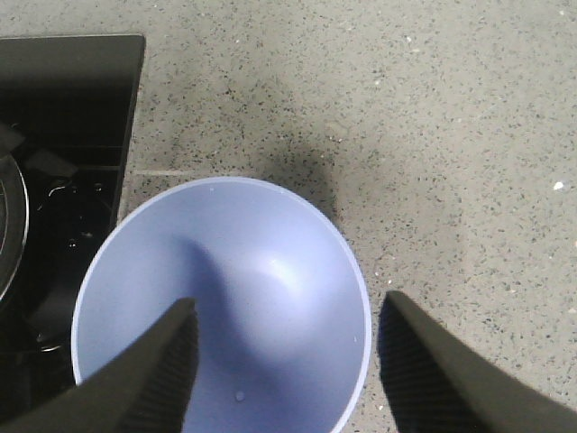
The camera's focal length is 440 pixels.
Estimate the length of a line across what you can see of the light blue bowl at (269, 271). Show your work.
True size ≈ 14.7 cm
Edges: (77, 304), (369, 304)
Apparent size = 369 - 77 = 292 px
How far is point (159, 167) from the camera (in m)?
0.324
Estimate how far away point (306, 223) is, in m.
0.239
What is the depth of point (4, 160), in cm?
32.6
